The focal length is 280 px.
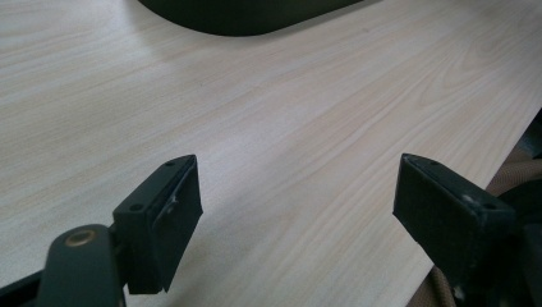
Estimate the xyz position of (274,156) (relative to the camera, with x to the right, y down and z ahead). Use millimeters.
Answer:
(2, 2, 160)

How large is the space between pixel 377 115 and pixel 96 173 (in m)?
0.175

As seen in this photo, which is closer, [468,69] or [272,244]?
[272,244]

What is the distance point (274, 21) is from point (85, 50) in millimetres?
123

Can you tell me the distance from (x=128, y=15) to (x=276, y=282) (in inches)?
7.26

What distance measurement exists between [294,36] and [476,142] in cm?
16.1

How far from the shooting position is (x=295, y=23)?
21.9 centimetres

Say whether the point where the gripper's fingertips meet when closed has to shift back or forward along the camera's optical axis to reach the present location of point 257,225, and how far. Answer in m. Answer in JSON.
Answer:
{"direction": "forward", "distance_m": 0.026}

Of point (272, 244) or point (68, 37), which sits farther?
point (68, 37)

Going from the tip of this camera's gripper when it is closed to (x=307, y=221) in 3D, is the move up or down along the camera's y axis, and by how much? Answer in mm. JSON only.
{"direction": "down", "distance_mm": 29}

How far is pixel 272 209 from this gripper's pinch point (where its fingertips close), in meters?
0.039

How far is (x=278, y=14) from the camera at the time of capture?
196mm

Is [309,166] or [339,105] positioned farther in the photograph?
[339,105]

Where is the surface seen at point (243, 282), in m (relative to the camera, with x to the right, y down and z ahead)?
(-0.013, 0.058, 0.126)

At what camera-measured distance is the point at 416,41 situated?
9.97 inches

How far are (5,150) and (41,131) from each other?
0.016m

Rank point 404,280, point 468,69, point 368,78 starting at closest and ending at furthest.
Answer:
1. point 404,280
2. point 368,78
3. point 468,69

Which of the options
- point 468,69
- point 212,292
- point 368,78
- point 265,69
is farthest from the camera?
point 468,69

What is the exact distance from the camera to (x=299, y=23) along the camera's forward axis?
0.726 ft

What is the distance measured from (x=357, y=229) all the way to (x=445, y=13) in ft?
0.900

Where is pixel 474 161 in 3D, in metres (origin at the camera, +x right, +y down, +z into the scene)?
(0.148, 0.006, 0.200)

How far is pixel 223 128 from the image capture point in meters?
0.160

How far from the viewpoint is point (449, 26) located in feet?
0.925

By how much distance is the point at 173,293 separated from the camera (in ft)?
0.383

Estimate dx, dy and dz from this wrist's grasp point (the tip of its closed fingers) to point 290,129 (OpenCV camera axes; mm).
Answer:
(2, -22, 58)

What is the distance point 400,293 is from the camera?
0.467 ft

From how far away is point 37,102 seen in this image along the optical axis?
139 mm
